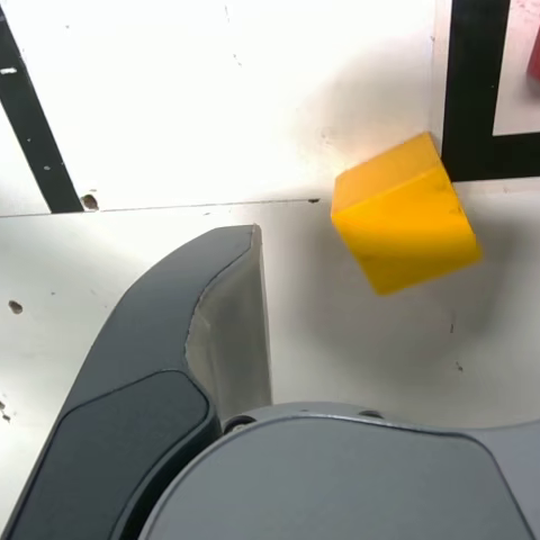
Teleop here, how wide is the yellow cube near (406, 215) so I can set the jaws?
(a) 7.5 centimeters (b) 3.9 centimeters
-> (b) 3.9 centimeters
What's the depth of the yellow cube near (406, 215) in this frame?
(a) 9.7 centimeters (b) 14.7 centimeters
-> (b) 14.7 centimeters
